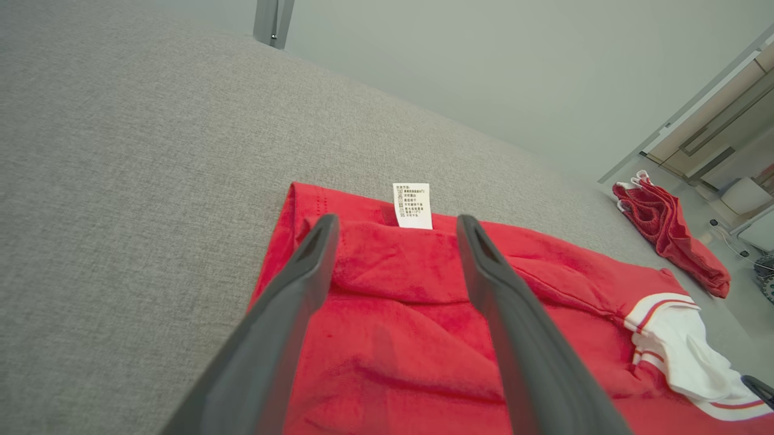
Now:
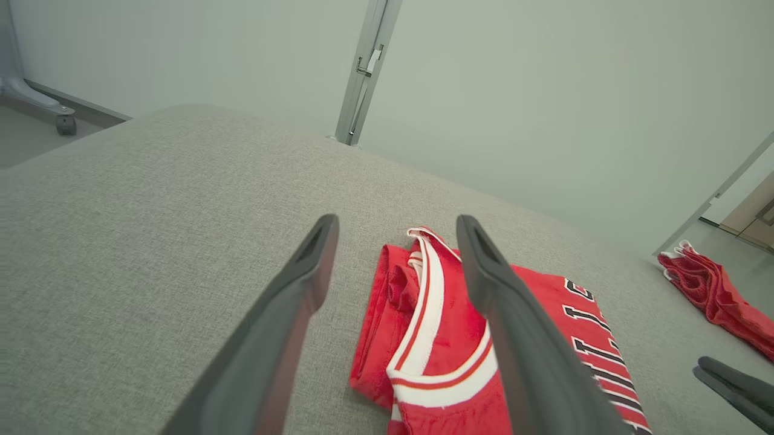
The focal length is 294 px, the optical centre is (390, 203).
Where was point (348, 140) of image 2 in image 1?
[270, 42]
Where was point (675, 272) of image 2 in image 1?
[628, 203]
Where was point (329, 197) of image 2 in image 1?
[208, 110]
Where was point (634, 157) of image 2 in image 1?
[597, 79]
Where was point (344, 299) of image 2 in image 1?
[216, 274]
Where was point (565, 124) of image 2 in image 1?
[532, 34]
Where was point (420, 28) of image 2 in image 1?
out of view
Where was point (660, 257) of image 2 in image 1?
[615, 188]
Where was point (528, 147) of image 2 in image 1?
[489, 61]
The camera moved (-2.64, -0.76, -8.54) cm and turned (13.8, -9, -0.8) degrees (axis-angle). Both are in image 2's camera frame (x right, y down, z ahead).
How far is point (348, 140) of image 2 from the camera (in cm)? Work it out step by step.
Same point in image 1: (270, 42)
Lens distortion: small
Without the rotation = (270, 42) rotated by (-13.8, 9, 0.8) degrees = (331, 129)
Shift in x = 331 - 348 = -17 px
Pixels from centre = 331 - 390 = -59 px
Depth = (focal length * move right - pixels from centre * move ahead) / shift = (294 * (-2.64) - (-59) * (-8.54)) / (-17) = (-776.16 - 503.86) / (-17) = -1280.02 / (-17) = 75.3 cm
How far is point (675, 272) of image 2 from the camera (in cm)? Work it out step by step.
Same point in image 1: (628, 203)
Lens distortion: too large to triangulate
Depth ≈ 44.6 cm
